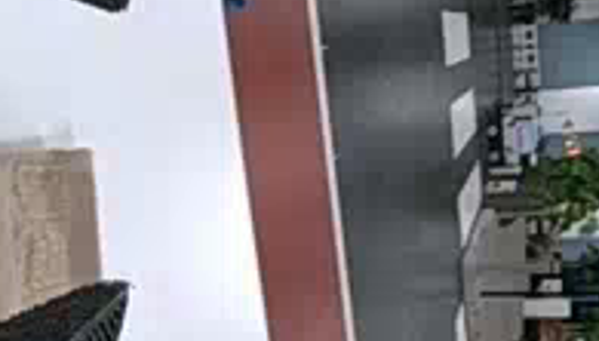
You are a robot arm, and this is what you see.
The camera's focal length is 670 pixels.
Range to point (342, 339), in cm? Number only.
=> 316.3
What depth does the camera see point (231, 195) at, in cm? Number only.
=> 46.9
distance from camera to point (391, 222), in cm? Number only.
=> 412.5
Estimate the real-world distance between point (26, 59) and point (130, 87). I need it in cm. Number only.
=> 7.3
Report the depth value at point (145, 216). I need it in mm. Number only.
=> 382
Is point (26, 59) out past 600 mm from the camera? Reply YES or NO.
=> NO
